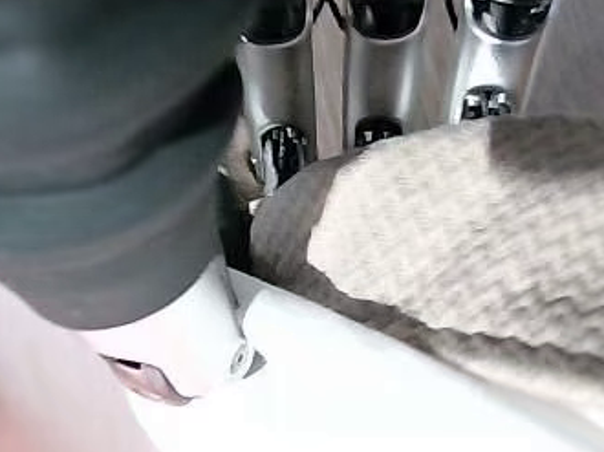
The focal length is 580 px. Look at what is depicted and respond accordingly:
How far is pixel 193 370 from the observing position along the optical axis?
0.095 m

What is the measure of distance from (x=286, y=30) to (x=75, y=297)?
76mm

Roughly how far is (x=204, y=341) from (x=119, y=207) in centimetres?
3.4

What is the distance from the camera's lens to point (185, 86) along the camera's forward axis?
0.063 metres

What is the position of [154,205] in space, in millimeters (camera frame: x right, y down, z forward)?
(-17, -2, 69)

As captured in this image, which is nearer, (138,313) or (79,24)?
(79,24)

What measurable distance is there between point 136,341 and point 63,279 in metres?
0.020

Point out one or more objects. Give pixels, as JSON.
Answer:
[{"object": "beige woven blanket", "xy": [564, 257]}]

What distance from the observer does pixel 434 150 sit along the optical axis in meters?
0.105

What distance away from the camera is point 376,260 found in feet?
0.316

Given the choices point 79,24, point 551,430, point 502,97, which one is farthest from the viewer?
point 502,97

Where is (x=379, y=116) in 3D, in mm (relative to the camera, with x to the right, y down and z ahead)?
(19, -26, 146)

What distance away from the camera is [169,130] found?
0.217 ft

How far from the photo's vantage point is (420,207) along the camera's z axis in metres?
0.099

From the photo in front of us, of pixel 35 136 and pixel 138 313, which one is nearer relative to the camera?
pixel 35 136

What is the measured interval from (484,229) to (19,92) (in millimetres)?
68

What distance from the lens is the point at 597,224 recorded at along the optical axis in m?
0.091

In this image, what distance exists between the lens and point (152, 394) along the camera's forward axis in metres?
0.099
